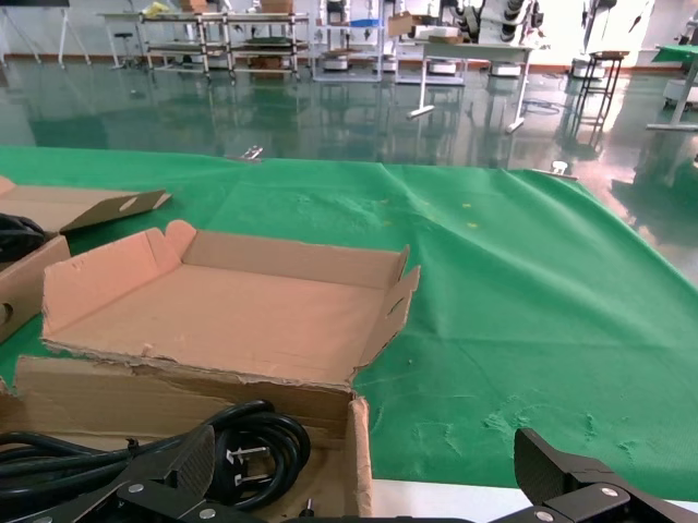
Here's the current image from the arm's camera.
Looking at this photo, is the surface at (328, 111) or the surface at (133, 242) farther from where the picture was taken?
the surface at (328, 111)
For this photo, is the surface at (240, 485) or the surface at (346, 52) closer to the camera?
the surface at (240, 485)
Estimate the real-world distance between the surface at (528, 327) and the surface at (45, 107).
4.97 meters
